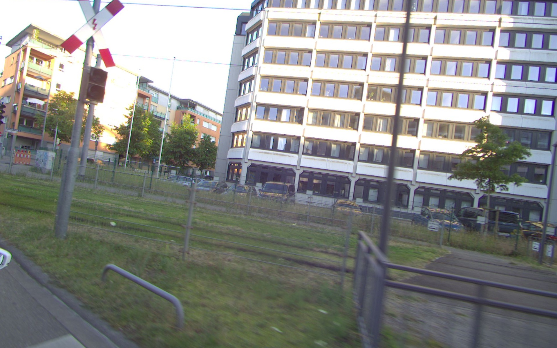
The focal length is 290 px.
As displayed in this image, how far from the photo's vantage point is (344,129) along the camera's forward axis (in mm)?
30868

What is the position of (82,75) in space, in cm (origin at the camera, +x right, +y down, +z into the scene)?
(-338, -175, 490)

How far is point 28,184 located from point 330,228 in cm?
1287

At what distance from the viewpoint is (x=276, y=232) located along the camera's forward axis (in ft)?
28.8

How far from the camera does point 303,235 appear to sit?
920cm

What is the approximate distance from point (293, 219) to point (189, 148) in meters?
25.8

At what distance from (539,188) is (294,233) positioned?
3006 centimetres

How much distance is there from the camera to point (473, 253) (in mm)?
11295

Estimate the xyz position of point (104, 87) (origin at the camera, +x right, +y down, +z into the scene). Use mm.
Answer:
(-3066, -1584, 5000)

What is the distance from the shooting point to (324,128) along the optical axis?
3113cm

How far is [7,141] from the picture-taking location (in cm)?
3881

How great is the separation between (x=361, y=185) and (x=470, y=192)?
10404 millimetres

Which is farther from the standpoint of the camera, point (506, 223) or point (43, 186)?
point (506, 223)

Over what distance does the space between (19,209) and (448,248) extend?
557 inches

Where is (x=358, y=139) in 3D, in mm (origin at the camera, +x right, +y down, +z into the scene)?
(8335, -4299, 30426)

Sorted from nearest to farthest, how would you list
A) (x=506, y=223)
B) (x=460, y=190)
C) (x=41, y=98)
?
(x=506, y=223) < (x=460, y=190) < (x=41, y=98)

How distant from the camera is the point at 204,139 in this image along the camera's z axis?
61257 millimetres

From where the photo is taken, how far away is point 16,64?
1580 inches

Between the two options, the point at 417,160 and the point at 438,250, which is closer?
the point at 438,250

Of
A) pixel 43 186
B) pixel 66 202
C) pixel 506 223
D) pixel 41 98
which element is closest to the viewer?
pixel 66 202

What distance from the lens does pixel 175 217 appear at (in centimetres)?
886

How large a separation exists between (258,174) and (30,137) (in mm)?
32376

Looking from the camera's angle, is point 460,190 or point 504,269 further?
point 460,190
